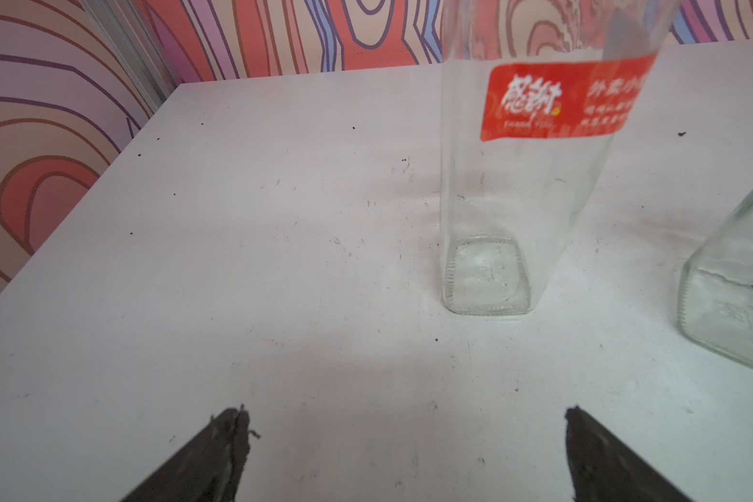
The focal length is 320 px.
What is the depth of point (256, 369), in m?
0.175
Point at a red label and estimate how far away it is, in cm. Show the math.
Pixel: (546, 100)
Edge pixels: (485, 104), (638, 94)
Apparent span = √((638 − 485)² + (104 − 94)²) = 153 px
True span ≈ 4.2 cm
Distance from the camera = focal length × true span ÷ apparent span = 320 × 4.2 ÷ 153 = 8.8 cm
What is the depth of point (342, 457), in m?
0.147
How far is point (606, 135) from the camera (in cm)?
9.5
